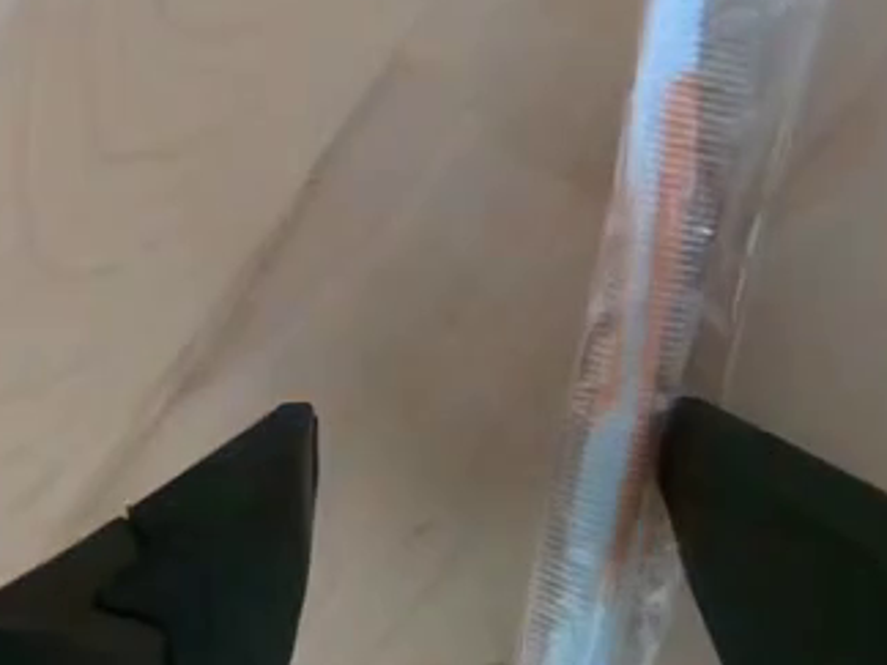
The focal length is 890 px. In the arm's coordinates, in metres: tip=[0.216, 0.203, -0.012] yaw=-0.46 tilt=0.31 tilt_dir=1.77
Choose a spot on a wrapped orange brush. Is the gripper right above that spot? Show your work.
Wrapped orange brush: at (658, 296)
Going straight down, the gripper lands at: (486, 431)
Error right in the picture ≈ 0.019 m
Error up in the picture ≈ 0.020 m
Picture right, in the arm's axes = (cos(yaw), sin(yaw)) = (cos(-0.46), sin(-0.46)) = (0.896, -0.444)
Picture up, in the arm's axes = (-sin(yaw), cos(yaw)) = (0.444, 0.896)
Move = error right × picture right + error up × picture up = 0.019 × (0.896, -0.444) + 0.020 × (0.444, 0.896) = (0.026, 0.009) m
Target = tip + move = (0.216, 0.203) + (0.026, 0.009) = (0.242, 0.212) m
Length of the move = √(0.026² + 0.009²) = 0.028 m
Lined up (within 0.02 m)? 0.028 ≥ 0.02, so no
